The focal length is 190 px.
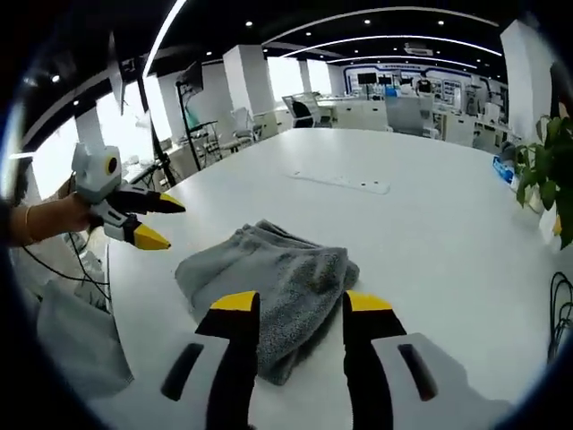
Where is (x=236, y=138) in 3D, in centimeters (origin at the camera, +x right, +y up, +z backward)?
(-105.7, 126.8, -310.1)

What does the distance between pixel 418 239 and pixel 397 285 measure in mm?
96

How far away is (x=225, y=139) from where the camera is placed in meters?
3.514

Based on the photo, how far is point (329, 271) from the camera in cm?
18.7

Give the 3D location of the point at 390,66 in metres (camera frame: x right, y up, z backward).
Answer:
(3.376, 5.106, -4.707)

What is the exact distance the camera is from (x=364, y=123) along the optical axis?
2322 millimetres

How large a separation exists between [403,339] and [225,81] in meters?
5.655

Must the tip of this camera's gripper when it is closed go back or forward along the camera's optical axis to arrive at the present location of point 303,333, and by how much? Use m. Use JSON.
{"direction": "forward", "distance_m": 0.021}

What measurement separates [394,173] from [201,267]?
18.82 inches

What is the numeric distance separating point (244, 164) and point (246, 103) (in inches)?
157.36

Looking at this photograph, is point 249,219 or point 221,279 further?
point 249,219

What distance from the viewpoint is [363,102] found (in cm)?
224.0

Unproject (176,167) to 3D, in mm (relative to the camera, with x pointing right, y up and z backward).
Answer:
(-1999, 713, -2672)

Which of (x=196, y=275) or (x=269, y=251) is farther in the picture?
(x=269, y=251)

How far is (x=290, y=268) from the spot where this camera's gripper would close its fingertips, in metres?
0.084

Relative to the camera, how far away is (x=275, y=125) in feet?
13.167

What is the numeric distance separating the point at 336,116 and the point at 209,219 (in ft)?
9.212

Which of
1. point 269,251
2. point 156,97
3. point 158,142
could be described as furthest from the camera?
point 156,97

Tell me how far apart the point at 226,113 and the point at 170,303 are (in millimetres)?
5216

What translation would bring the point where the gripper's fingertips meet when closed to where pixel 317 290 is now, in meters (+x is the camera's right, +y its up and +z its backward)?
(0.010, -0.028, -0.054)

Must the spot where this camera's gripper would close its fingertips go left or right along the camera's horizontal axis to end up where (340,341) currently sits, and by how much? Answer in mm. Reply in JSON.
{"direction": "right", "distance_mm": 36}

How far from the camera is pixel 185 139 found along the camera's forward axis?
7.808 ft

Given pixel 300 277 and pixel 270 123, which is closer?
pixel 300 277

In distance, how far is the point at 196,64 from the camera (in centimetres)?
127.1

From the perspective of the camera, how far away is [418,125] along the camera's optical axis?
5.616ft

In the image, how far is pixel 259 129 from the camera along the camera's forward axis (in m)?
3.633

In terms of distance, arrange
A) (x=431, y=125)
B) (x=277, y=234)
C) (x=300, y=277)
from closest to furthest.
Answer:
(x=300, y=277) → (x=277, y=234) → (x=431, y=125)
